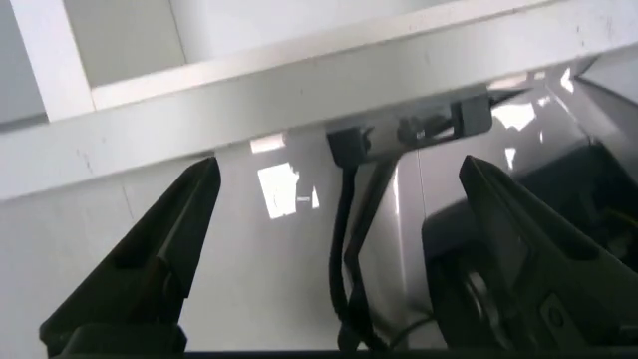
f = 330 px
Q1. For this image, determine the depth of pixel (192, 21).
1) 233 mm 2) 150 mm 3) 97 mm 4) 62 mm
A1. 1) 233 mm

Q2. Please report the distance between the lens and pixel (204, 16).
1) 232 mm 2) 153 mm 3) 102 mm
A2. 1) 232 mm

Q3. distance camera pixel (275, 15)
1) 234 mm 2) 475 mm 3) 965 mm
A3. 1) 234 mm

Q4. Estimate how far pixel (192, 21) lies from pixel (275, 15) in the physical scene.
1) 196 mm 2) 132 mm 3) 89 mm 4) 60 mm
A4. 4) 60 mm

